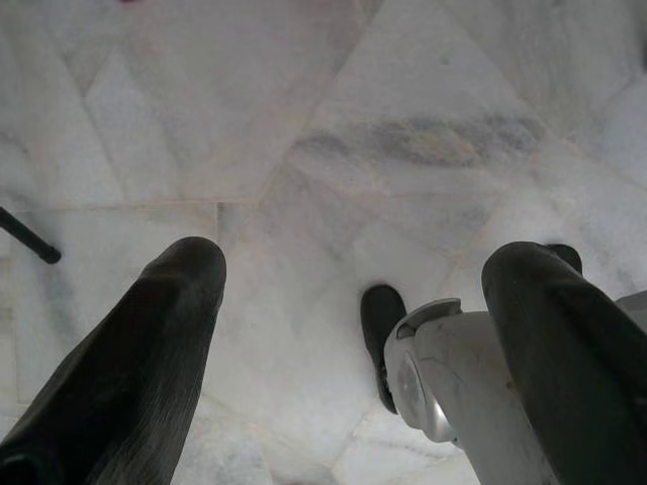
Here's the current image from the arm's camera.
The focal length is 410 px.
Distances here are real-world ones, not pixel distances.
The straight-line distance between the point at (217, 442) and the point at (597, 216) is 66.1 centimetres.
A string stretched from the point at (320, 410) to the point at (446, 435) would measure 37.3 centimetres.
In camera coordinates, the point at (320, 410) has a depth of 61.4 centimetres.
